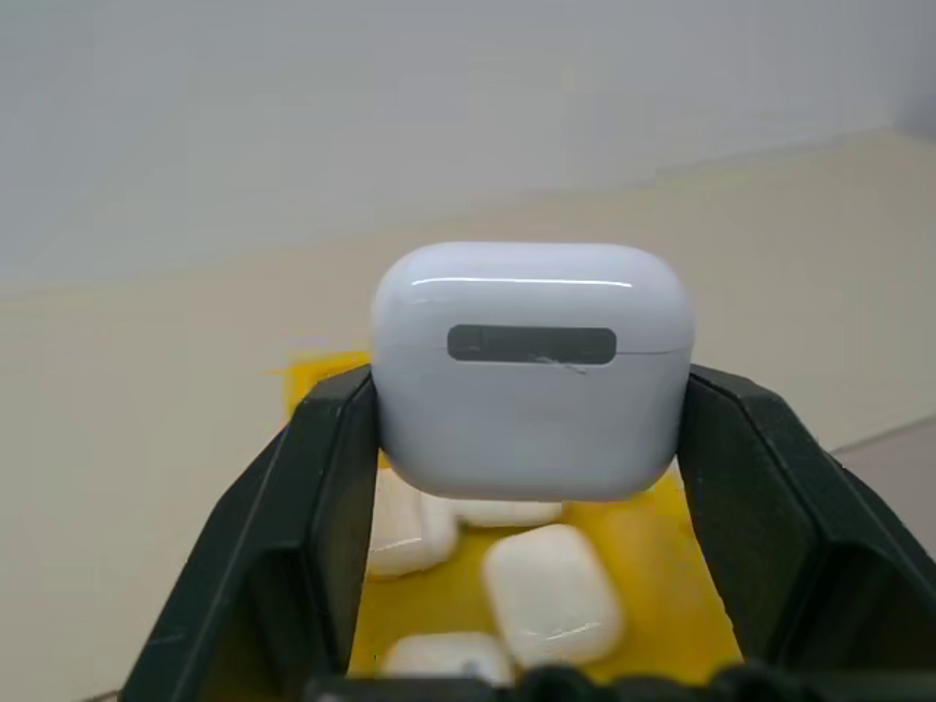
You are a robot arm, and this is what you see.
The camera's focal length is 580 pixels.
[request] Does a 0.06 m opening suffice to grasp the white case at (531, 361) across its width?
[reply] Yes.
